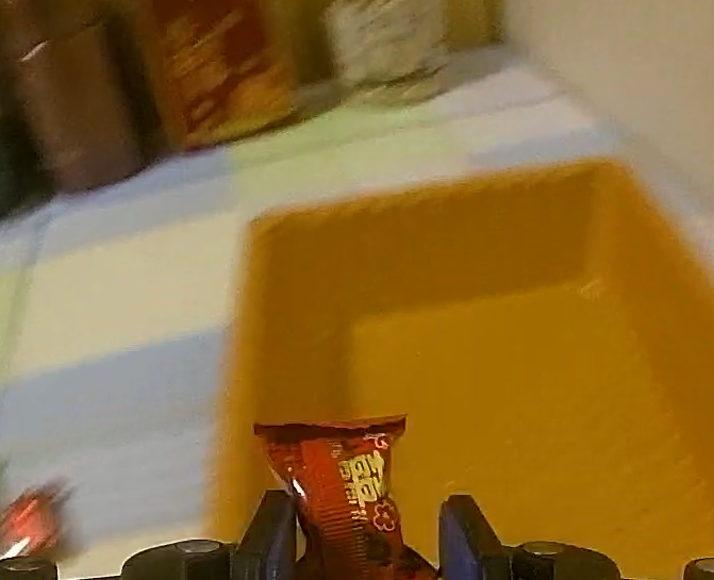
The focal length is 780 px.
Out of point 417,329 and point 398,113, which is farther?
point 398,113

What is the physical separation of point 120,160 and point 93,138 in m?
0.032

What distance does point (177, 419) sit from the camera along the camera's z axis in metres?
0.403

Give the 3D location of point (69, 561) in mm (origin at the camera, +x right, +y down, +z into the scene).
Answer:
(-131, 123, 333)

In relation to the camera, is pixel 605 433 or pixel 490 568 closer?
pixel 490 568

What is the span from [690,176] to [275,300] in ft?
0.962

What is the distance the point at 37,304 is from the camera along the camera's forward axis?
527 millimetres

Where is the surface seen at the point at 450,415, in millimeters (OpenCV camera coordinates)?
(44, 58, 368)

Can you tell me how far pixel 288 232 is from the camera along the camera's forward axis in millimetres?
414

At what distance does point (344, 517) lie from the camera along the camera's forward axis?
0.135 metres

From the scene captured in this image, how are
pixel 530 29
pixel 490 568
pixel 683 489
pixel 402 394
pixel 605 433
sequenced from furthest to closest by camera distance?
pixel 530 29 > pixel 402 394 > pixel 605 433 > pixel 683 489 > pixel 490 568

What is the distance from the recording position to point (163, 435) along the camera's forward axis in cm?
39.4

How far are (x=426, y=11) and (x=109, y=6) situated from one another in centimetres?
26.5

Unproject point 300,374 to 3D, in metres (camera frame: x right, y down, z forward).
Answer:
(-0.027, 0.040, 0.378)

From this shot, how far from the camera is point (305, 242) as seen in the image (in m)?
0.417

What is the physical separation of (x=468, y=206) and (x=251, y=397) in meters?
0.164

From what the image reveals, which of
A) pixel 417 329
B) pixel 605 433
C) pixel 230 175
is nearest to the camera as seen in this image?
pixel 605 433

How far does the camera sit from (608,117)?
59.3 centimetres

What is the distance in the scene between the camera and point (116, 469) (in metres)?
0.379

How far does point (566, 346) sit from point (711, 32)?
212mm

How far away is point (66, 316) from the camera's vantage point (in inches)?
19.92

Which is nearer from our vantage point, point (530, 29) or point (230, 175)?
point (230, 175)

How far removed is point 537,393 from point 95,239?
370 mm
